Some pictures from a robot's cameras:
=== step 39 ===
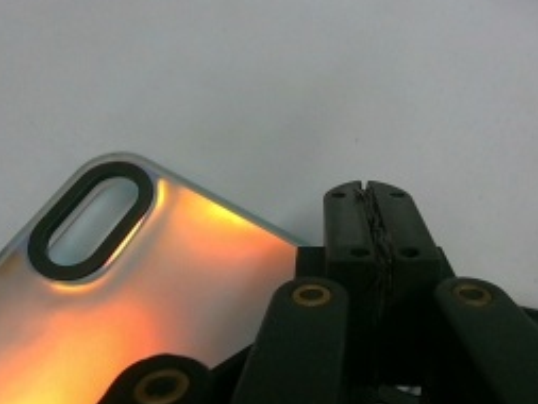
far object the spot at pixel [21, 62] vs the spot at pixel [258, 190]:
The spot at pixel [21, 62]
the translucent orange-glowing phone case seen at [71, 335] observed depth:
11.2 cm
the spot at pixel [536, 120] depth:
13.2 cm
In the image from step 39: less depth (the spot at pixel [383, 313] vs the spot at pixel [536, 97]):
The spot at pixel [383, 313]
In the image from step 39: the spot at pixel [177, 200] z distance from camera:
12.5 cm
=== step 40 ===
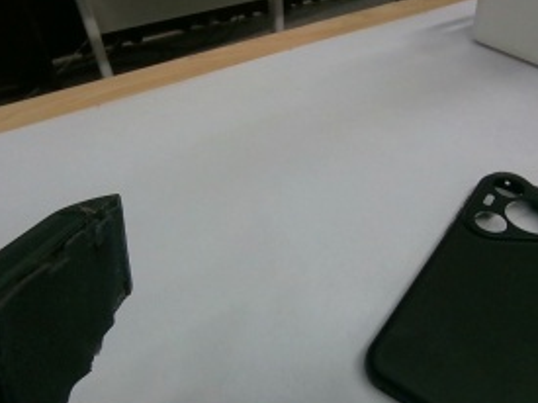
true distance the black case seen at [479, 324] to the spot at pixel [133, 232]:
19.0 cm
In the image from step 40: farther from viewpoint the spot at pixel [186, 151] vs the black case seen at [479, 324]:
The spot at pixel [186, 151]
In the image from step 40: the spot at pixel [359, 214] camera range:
25.2 cm
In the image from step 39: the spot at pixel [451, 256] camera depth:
11.6 cm
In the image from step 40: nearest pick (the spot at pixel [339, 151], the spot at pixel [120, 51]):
The spot at pixel [339, 151]
